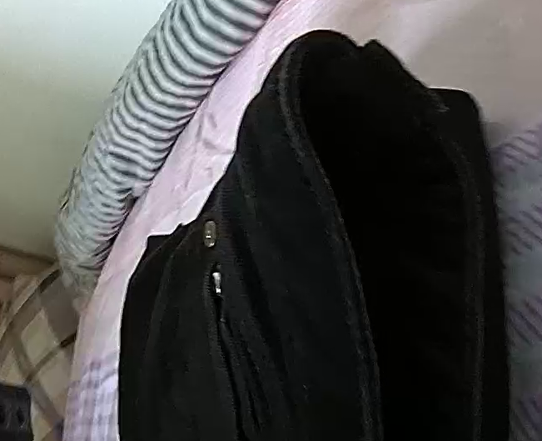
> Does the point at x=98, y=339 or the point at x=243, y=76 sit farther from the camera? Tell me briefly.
Probably the point at x=98, y=339.
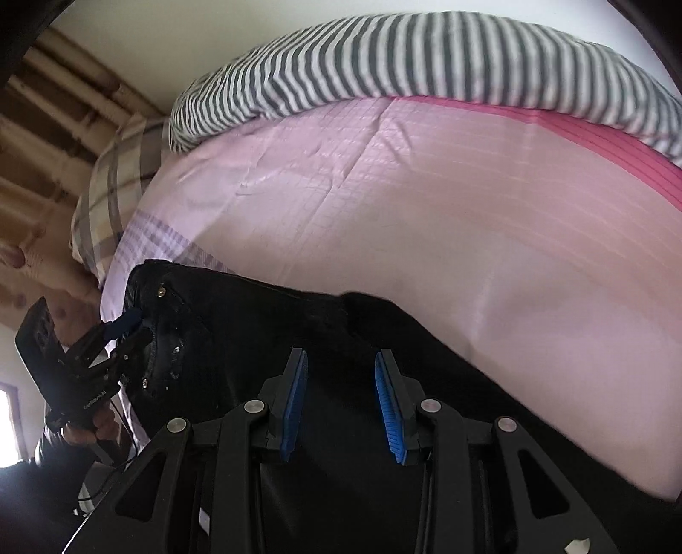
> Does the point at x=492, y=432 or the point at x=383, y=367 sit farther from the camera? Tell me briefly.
Probably the point at x=383, y=367.
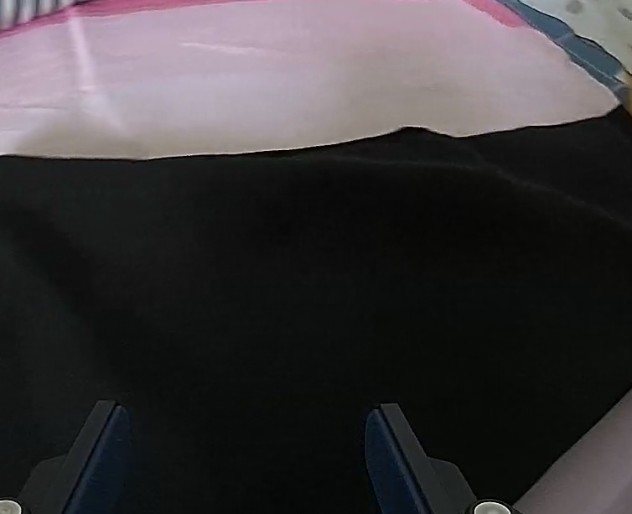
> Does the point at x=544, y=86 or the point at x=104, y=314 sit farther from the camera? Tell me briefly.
Probably the point at x=544, y=86.
